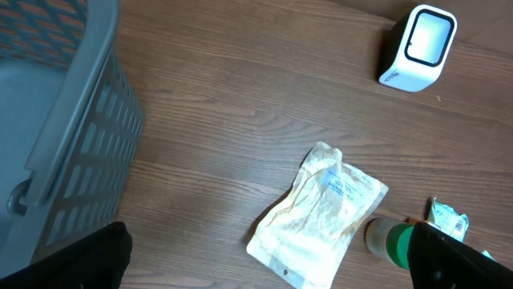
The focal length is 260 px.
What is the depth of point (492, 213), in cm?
49.7
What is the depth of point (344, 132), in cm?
47.5
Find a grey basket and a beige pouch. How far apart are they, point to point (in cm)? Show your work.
Grey basket: at (72, 112), depth: about 15.7 cm
Beige pouch: at (307, 229), depth: about 41.4 cm
Difference across the image: about 24.6 cm
Depth difference = 41.4 - 15.7 = 25.7 cm
Distance = sqrt(difference across the image^2 + depth difference^2) = sqrt(24.6^2 + 25.7^2) = 35.6 cm
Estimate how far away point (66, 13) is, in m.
0.24
